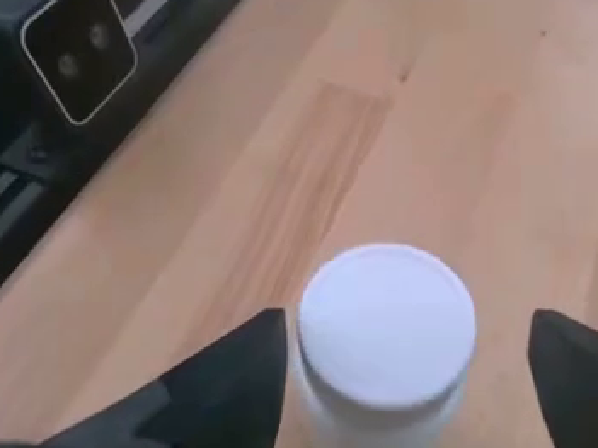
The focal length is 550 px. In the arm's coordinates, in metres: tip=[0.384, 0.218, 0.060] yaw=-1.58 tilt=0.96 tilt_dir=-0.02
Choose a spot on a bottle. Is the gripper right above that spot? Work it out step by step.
Bottle: at (385, 356)
Where the gripper would land: (408, 345)
Offset right in the picture ≈ -0.005 m
Offset up in the picture ≈ -0.004 m
Picture right, in the arm's axes = (cos(yaw), sin(yaw)) = (cos(-1.58), sin(-1.58)) = (-0.009, -1.000)
Picture up, in the arm's axes = (-sin(yaw), cos(yaw)) = (1.000, -0.009)
Move = offset right × picture right + offset up × picture up = -0.005 × (-0.009, -1.000) + (-0.004) × (1.000, -0.009) = (-0.004, 0.005) m
New position = tip + move = (0.384, 0.218) + (-0.004, 0.005) = (0.380, 0.223) m
Distance to move = √((-0.004)² + 0.005²) = 0.006 m
Lined up (within 0.02 m)? 0.006 < 0.02, so yes
